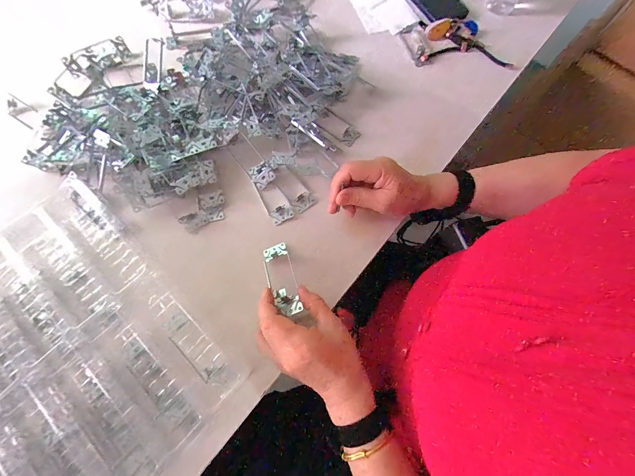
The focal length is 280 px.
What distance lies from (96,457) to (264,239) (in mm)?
294

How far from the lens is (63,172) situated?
16.75 inches

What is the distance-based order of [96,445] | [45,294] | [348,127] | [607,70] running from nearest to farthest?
[96,445], [45,294], [348,127], [607,70]

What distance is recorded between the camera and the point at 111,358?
0.32 metres

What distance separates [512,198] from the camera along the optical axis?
36.5 centimetres

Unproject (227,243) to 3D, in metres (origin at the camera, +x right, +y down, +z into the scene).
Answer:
(-0.129, 0.008, 0.399)

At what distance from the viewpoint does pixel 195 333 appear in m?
0.33

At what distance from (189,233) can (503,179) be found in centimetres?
43.8

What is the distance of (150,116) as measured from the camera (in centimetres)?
41.2

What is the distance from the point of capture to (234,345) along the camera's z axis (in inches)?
13.23

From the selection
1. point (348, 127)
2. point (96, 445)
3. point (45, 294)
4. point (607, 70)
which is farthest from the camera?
point (607, 70)

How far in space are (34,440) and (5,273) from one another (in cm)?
19.6

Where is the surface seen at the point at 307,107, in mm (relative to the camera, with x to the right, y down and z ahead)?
(-16, -201, 427)

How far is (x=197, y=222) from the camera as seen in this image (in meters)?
0.40

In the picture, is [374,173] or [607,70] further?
[607,70]

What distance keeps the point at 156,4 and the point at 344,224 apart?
1.808 ft

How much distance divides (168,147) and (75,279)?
0.687 feet

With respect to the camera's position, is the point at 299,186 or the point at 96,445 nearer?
the point at 96,445

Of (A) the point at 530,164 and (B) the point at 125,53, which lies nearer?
(A) the point at 530,164

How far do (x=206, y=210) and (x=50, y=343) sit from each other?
0.24 m

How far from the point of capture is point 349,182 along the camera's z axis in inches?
13.88

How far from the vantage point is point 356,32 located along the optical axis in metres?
0.53

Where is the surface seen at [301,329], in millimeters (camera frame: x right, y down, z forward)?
(-17, 98, 297)
